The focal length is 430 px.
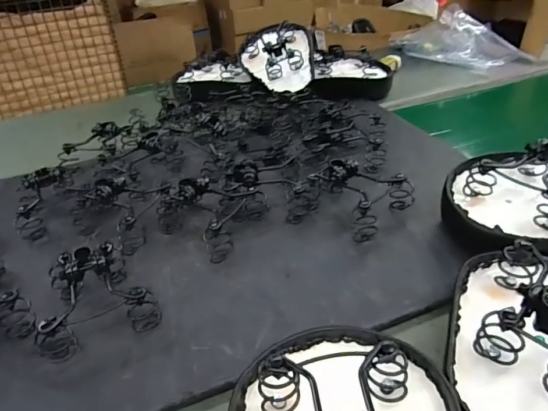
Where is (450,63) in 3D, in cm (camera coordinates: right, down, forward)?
(61.9, -49.9, 149.1)

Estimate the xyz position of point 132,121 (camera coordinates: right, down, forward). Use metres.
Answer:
(-0.373, -0.220, 1.110)

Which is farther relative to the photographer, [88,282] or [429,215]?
[429,215]

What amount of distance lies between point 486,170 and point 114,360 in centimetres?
60.6

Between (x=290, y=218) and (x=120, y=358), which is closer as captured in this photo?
(x=120, y=358)

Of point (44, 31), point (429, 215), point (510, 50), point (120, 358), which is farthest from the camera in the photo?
point (44, 31)

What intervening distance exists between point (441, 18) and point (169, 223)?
1.24 m

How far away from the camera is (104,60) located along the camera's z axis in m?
2.09

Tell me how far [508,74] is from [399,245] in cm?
98.4

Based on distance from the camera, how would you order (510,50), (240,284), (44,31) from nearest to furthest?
(240,284)
(510,50)
(44,31)

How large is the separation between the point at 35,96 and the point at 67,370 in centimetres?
183.5

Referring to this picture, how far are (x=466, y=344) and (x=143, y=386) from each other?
38.2cm

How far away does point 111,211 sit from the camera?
820 mm

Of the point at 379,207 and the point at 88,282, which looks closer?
the point at 88,282

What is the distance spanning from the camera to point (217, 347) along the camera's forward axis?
0.56 meters

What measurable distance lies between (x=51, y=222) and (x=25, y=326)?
0.837 feet

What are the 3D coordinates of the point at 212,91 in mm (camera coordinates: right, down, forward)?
(-171, -318, 1173)

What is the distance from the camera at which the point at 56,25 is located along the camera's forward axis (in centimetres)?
190.5

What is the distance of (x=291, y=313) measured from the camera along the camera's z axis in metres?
0.60

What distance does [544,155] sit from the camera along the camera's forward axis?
66.6 centimetres

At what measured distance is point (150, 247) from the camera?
73.8cm

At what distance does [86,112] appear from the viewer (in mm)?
1183

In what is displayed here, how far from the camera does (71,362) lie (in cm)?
55.0
